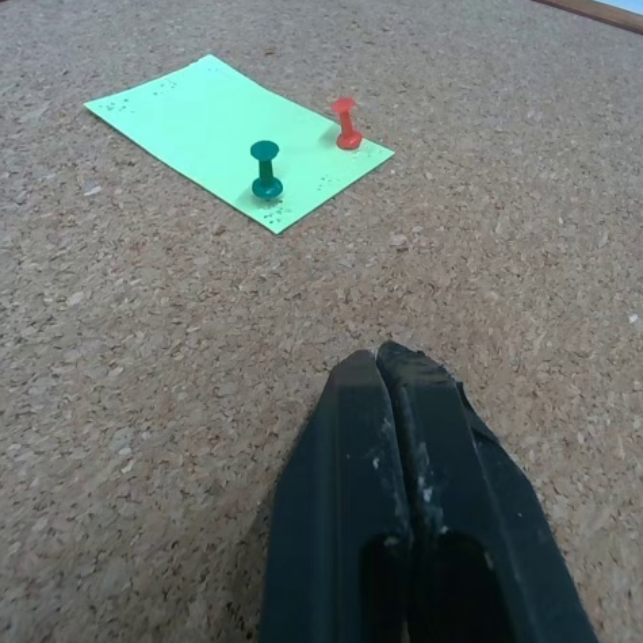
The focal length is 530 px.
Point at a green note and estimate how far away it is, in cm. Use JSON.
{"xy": [198, 118], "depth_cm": 15.9}
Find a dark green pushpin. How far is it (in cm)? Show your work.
Position in the image: (268, 186)
Edge pixels: (265, 141), (267, 199)
Size in the image = √((267 − 265)² + (199 − 141)²) = 58 px
Real size ≈ 1.5 cm
Distance from the camera = focal length × real size ÷ size in the image = 530 × 1.5 ÷ 58 = 13.7 cm
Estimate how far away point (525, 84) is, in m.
0.20
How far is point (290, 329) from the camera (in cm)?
11.2
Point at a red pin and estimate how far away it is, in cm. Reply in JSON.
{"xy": [349, 138], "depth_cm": 15.6}
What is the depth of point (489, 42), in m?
0.22
